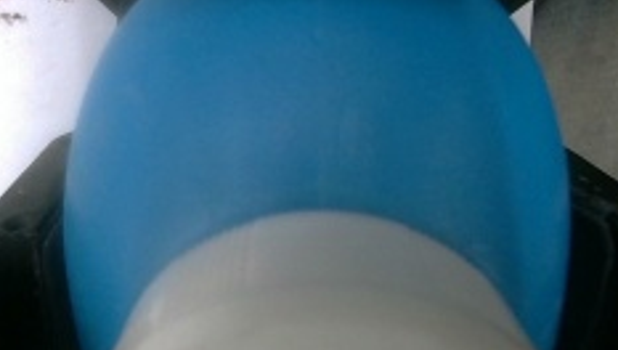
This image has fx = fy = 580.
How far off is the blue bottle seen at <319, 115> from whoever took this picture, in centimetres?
6.7 cm.
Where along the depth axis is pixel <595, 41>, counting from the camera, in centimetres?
39.2 cm.
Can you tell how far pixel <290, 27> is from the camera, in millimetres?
68 mm.
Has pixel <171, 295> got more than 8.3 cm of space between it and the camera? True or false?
False.
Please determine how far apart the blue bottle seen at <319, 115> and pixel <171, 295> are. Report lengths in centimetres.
2.6 cm.
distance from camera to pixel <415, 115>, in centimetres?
6.9 cm.
